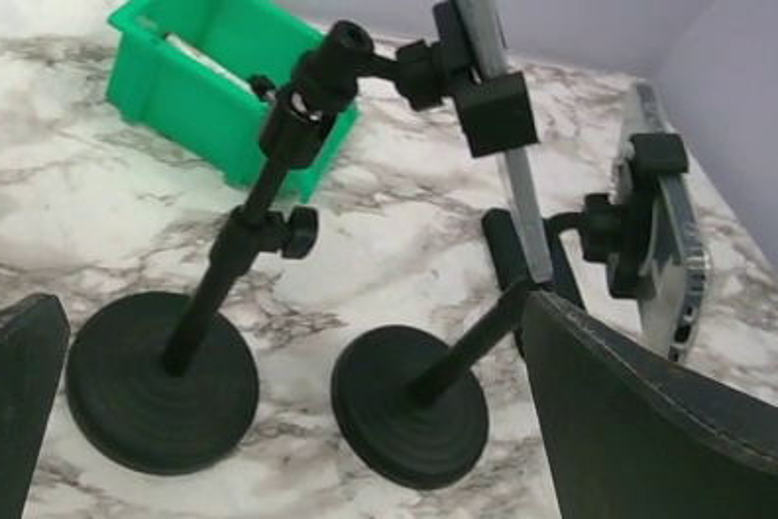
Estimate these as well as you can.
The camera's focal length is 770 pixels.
Q: How far is the phone at 678,262 displaced sideways from the gripper fingers?
A: Right 0.148 m.
Q: Is the phone at 678,262 still farther away than 0.21 m along the line the tool tip is pointing? True or false?
A: False.
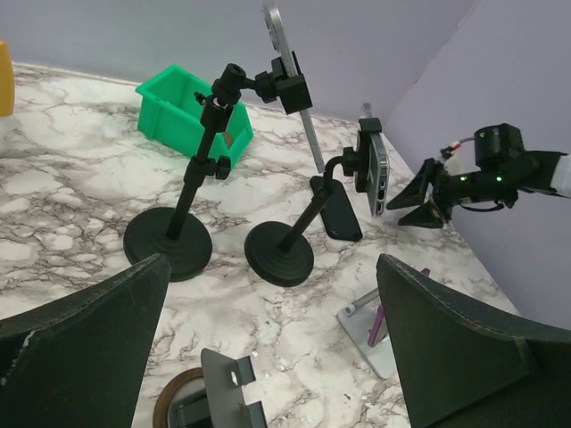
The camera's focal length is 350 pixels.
Q: How far is the phone at 272,17 displaced sideways from the gripper fingers?
A: Left 0.004 m.
Q: Is the phone at 272,17 still farther away than 0.08 m along the line the tool tip is pointing? True or false?
A: True.
